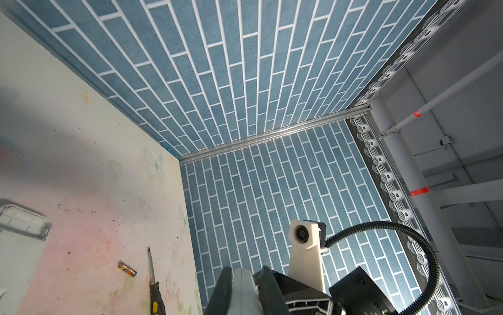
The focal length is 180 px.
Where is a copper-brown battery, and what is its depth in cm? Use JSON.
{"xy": [123, 266], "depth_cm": 33.1}
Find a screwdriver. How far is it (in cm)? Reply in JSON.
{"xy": [154, 304], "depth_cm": 38.5}
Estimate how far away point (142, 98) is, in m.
0.478
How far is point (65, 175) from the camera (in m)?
0.272
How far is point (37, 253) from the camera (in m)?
0.199
